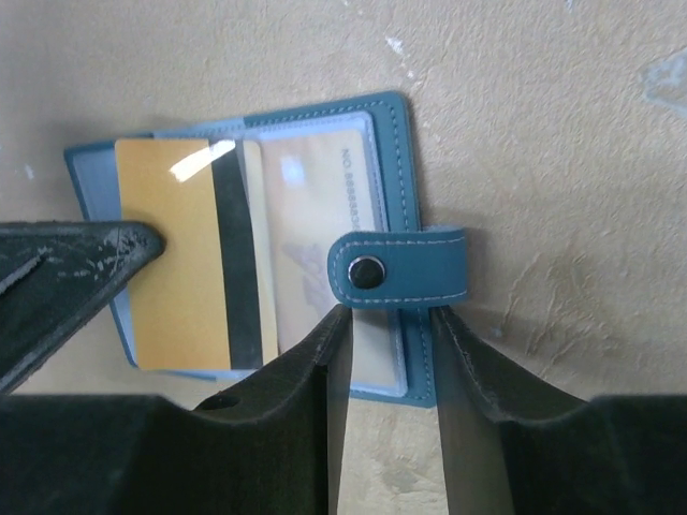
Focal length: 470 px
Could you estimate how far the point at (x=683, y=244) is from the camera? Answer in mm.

108mm.

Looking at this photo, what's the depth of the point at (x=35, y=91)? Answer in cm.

21.1cm.

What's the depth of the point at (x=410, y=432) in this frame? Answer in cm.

17.3cm.

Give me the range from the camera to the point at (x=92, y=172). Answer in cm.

20.6cm.

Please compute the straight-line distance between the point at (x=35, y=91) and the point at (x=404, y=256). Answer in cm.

18.2cm.

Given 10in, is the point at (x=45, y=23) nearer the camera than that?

Yes.

